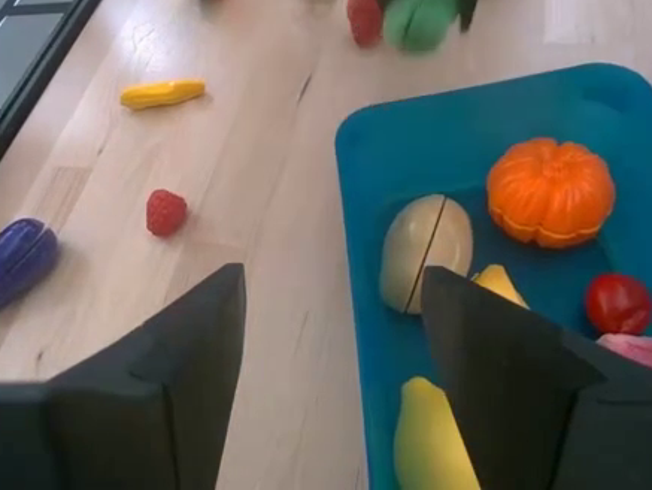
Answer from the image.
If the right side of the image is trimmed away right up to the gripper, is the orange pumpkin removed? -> Yes
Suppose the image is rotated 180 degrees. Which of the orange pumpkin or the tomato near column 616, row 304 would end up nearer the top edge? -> The tomato
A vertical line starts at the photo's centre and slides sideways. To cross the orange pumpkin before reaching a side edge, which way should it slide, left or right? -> Right
